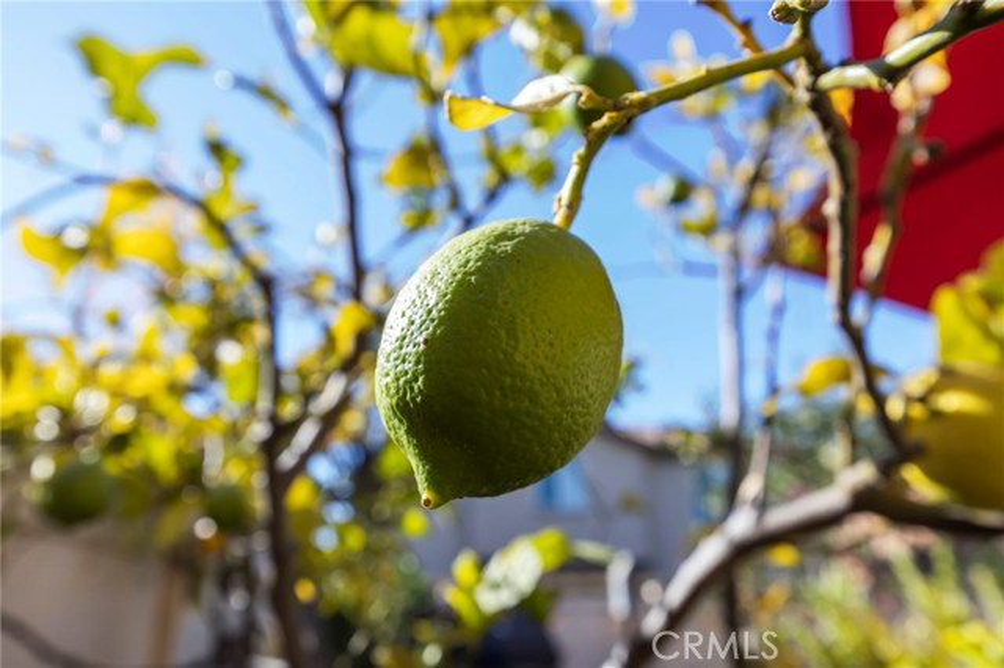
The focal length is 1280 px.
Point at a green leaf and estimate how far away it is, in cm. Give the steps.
Location: (130, 74)
Edge pixels: (88, 68), (200, 65)
Apparent size = √((200 − 88)² + (68 − 65)²) = 112 px
True size ≈ 6.0 cm
Depth = focal length × true size / apparent size = 1280 × 6.0 / 112 = 68.6 cm
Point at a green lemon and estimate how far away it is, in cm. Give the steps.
Location: (499, 358)
Edge pixels: (427, 505), (562, 229)
Apparent size = √((562 − 427)² + (505 − 229)²) = 307 px
True size ≈ 7.8 cm
Depth = focal length × true size / apparent size = 1280 × 7.8 / 307 = 32.5 cm
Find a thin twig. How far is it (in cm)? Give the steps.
Location: (846, 240)
Edge pixels: (808, 21), (890, 463)
Apparent size = √((890 − 808)² + (463 − 21)²) = 450 px
True size ≈ 14.9 cm
Depth = focal length × true size / apparent size = 1280 × 14.9 / 450 = 42.4 cm
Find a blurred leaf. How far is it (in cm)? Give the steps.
Location: (499, 110)
Edge pixels: (446, 116), (584, 87)
Apparent size = √((584 − 446)² + (116 − 87)²) = 141 px
True size ≈ 3.7 cm
Depth = focal length × true size / apparent size = 1280 × 3.7 / 141 = 33.6 cm
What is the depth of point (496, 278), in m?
0.326
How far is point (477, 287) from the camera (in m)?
0.326
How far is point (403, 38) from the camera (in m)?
0.641
